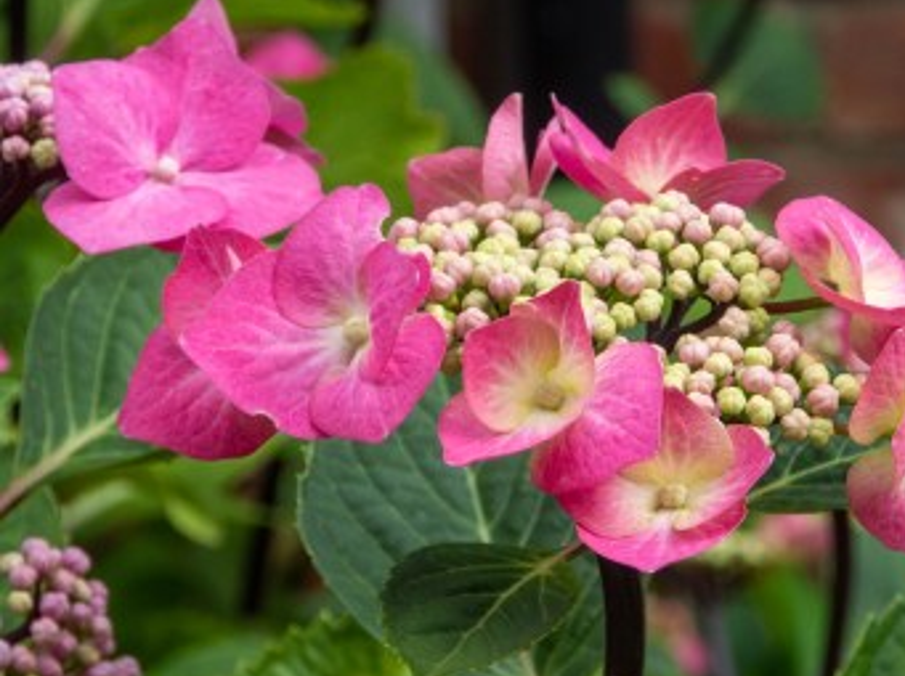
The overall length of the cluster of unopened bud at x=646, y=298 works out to seven centimetres.
